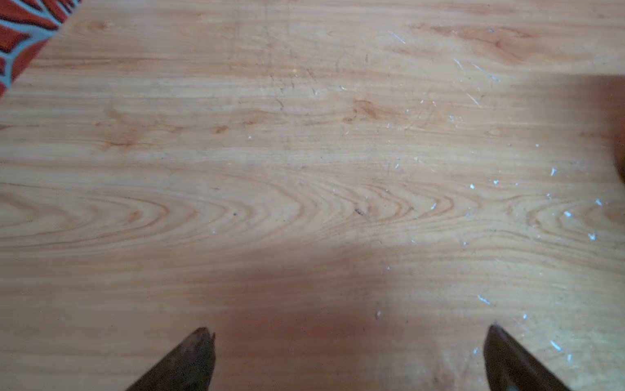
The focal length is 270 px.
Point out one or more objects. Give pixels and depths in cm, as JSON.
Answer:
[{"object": "desk", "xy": [245, 160], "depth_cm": 20.3}]

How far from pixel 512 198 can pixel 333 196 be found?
123 millimetres

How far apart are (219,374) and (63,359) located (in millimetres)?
78

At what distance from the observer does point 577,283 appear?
0.146 metres

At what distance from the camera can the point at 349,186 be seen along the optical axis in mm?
188

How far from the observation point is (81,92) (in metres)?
0.247

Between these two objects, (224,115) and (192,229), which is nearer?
(192,229)

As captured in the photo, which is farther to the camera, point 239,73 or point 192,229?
point 239,73

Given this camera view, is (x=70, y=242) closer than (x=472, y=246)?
No

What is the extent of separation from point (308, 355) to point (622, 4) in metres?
0.481

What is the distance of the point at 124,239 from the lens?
0.600ft

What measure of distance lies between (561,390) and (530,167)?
0.560 feet

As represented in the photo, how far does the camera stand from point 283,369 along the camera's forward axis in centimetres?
14.3

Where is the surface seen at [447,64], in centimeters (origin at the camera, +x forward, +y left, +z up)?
(23.9, -12.6, 11.4)

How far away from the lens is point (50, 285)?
0.569ft

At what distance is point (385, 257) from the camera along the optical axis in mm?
163

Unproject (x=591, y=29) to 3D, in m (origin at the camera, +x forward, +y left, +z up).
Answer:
(0.253, -0.300, 0.167)

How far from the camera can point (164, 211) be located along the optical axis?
19.0 cm
